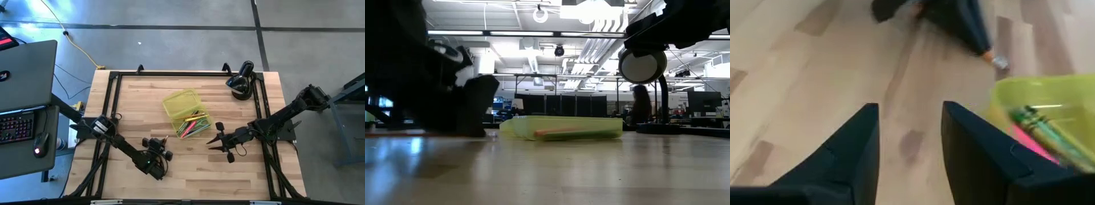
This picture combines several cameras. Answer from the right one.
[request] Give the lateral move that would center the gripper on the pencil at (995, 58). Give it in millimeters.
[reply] Right by 115 millimeters.
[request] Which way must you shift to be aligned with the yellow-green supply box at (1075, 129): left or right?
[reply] Right.
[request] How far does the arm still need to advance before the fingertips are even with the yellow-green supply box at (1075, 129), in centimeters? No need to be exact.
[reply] ~16 centimeters.
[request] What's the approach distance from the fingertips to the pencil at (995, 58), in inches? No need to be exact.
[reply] ~9 inches.
